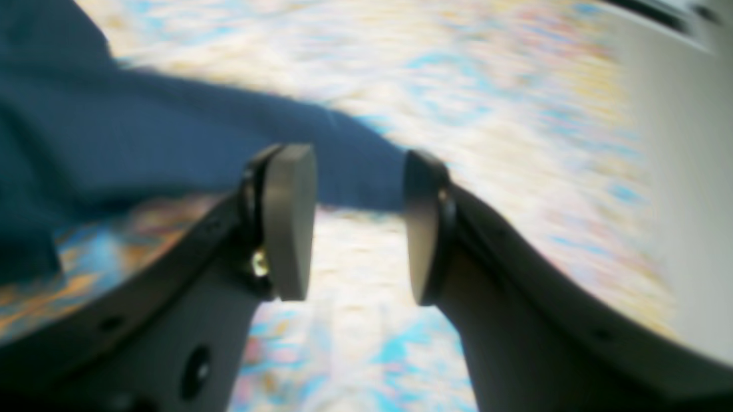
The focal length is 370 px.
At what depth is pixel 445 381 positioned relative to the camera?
0.250 meters

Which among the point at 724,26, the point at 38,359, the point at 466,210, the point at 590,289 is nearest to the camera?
the point at 38,359

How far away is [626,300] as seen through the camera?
31.8 centimetres

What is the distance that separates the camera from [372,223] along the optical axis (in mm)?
277

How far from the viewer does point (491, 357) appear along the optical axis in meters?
0.076

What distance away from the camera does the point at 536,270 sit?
0.229ft

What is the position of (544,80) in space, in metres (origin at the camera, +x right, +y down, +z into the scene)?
(0.192, -0.136, 0.396)

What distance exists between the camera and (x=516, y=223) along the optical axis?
31.5 cm

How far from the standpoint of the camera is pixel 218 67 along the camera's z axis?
29.0 cm

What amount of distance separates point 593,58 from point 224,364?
1.683 feet

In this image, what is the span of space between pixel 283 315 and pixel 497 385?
0.182 m

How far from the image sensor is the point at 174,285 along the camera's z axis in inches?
2.56

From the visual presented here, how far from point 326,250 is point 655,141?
393 mm

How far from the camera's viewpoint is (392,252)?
0.272 metres

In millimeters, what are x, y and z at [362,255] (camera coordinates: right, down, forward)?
(-3, 36, 265)

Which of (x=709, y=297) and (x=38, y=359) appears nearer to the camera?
(x=38, y=359)

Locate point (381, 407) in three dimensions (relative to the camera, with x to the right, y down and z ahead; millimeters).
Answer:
(9, 126, 232)

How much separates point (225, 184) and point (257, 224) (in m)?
0.172

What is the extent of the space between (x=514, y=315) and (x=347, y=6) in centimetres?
36.6

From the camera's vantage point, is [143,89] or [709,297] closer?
[143,89]

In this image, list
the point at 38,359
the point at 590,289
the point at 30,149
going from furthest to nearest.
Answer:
the point at 590,289 > the point at 30,149 > the point at 38,359

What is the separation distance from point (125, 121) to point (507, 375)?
27.3 cm

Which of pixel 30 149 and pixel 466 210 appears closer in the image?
pixel 466 210
